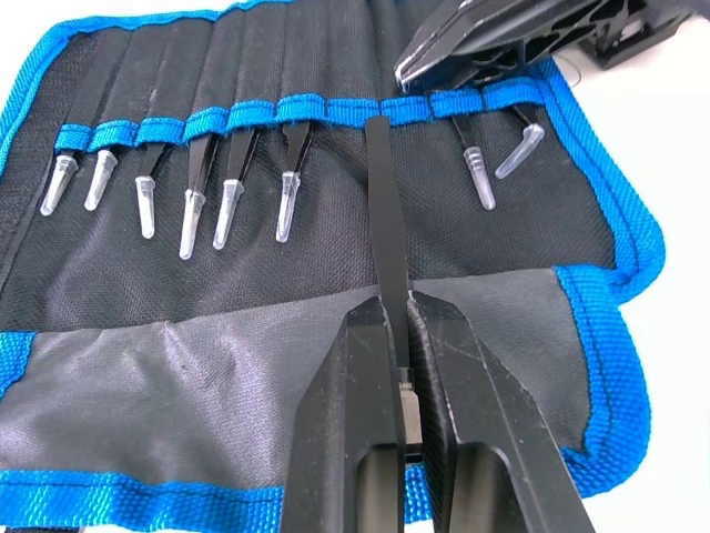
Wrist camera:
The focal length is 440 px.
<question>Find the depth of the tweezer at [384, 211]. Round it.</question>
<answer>It's about 12 centimeters away.</answer>
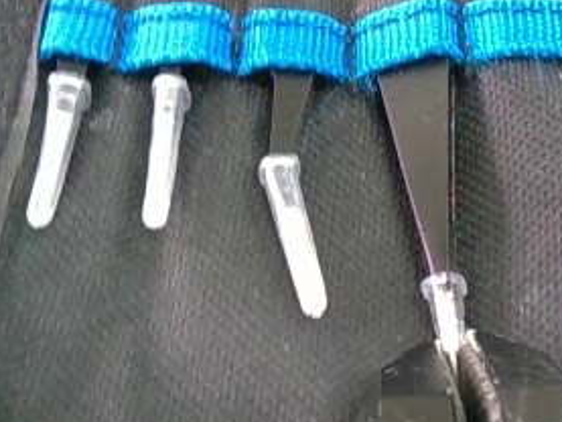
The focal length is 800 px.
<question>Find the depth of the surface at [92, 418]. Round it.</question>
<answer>It's about 10 centimeters away.</answer>
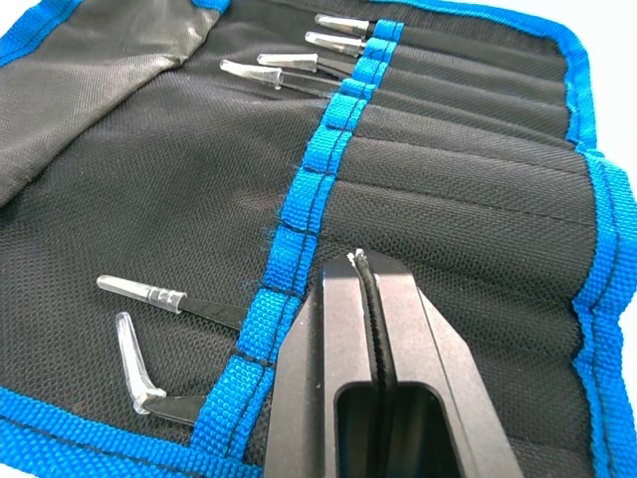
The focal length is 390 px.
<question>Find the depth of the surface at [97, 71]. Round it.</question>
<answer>It's about 15 centimeters away.</answer>
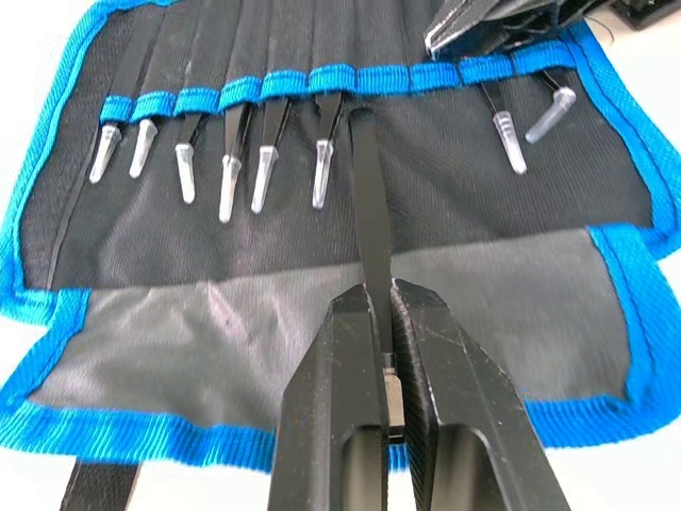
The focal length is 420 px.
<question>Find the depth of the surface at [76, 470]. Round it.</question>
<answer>It's about 10 centimeters away.</answer>
